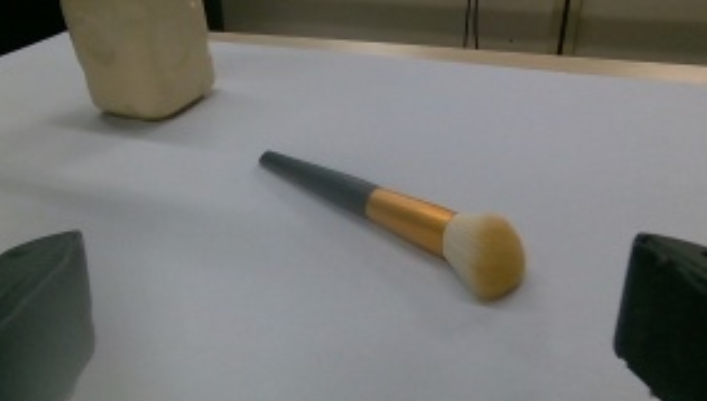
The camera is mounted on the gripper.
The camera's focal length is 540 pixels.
[request] How distant is the point at (250, 188) from the square cup at (138, 28), in cm? A rough figure will do. Format: JSON
[reply] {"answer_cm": 15}
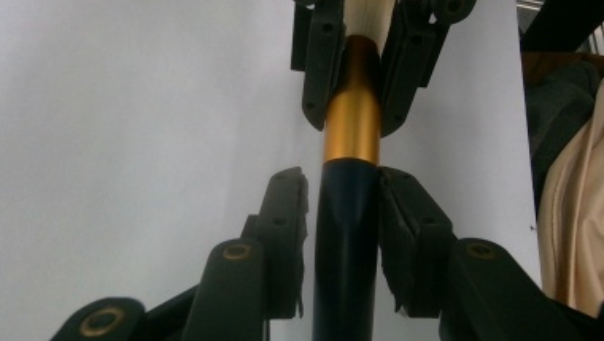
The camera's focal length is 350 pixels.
[request] How distant is the makeup brush at (350, 127) from the point at (232, 213), in cm? A rough figure will do. Format: JSON
[reply] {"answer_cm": 7}
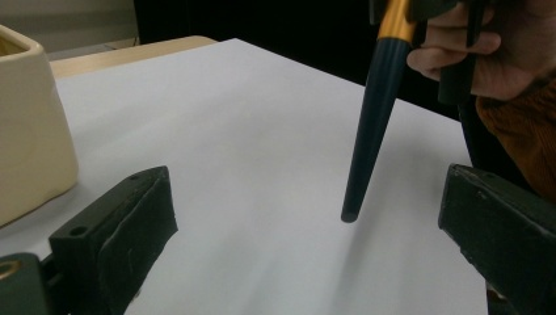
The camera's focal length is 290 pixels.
[request] How distant is the point at (186, 263) from the dark tapered handle at (367, 141), in cm? A rough figure will do. Format: JSON
[reply] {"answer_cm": 14}
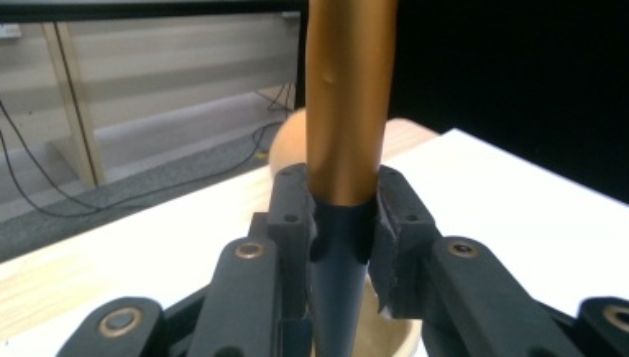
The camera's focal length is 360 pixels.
[request] How distant is the makeup brush at (348, 97) from the point at (560, 115), in cm? A rough figure will do. Format: JSON
[reply] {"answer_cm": 95}
